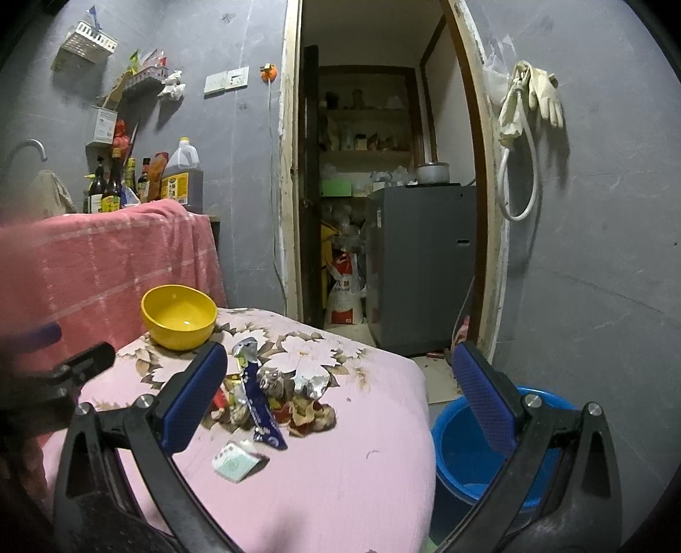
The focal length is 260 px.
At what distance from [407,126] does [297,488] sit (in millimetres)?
2271

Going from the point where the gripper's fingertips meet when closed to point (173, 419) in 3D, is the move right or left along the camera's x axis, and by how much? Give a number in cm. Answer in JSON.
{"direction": "left", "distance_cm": 5.1}

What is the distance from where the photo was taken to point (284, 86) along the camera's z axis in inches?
27.61

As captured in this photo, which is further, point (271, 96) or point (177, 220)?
point (271, 96)

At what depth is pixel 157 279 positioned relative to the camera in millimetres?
456

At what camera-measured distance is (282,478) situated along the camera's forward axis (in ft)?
0.600

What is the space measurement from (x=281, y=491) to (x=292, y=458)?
0.155 feet

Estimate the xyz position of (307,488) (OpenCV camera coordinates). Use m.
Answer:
(-0.025, 0.197, 0.175)

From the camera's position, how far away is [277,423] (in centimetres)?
25.8

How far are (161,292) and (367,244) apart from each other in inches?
51.10

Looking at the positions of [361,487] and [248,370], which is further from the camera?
[248,370]

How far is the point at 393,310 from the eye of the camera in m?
1.206

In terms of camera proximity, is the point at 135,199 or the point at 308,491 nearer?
the point at 308,491

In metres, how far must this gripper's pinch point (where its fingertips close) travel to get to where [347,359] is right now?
0.286

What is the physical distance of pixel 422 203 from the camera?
1.109m

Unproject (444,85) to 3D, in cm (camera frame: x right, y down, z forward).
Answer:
(71.4, -121.2, 128.7)

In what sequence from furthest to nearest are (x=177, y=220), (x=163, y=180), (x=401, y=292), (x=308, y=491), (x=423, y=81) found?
(x=423, y=81)
(x=401, y=292)
(x=163, y=180)
(x=177, y=220)
(x=308, y=491)

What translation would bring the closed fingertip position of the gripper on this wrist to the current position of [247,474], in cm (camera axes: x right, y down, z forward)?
(-8.4, 15.5, 5.1)

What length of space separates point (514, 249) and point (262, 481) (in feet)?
3.077

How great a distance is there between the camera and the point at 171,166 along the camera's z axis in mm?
613

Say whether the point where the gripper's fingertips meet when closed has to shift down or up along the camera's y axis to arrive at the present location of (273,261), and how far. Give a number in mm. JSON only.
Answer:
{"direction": "up", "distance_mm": 65}

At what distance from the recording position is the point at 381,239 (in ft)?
3.899

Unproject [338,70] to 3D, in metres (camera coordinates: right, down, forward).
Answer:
(0.023, -1.694, 1.744)

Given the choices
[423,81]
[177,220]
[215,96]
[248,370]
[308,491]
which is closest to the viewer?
[308,491]

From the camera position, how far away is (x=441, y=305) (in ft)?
3.917

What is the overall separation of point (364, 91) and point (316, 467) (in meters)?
2.356

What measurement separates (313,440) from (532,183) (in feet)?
3.091
